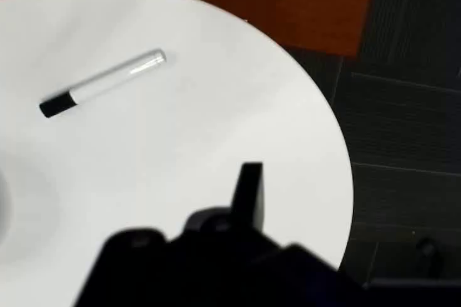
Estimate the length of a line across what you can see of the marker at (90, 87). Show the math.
True size ≈ 14.1 cm
Endpoints: (42, 111), (164, 53)
Apparent size = √((164 − 42)² + (111 − 53)²) = 135 px
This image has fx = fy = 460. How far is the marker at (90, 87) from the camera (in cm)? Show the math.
Distance from the camera = focal length × true size / apparent size = 460 × 14.1 / 135 = 48.0 cm
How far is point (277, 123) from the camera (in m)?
0.580
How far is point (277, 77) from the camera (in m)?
0.560
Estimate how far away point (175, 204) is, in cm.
58.3
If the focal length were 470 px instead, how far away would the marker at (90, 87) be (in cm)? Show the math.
Distance from the camera = focal length × true size / apparent size = 470 × 14.1 / 135 = 49.1 cm
